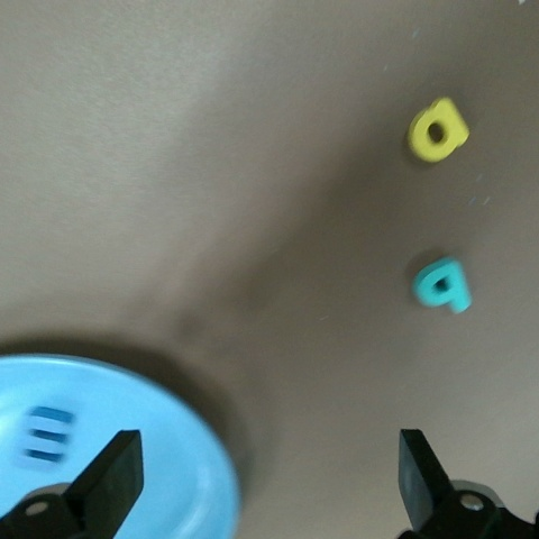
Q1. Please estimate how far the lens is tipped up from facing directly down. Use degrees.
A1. about 19°

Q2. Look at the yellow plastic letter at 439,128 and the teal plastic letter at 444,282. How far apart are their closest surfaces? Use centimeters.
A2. about 5.3 centimetres

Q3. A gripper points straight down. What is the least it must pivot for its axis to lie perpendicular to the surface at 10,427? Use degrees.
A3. about 2°

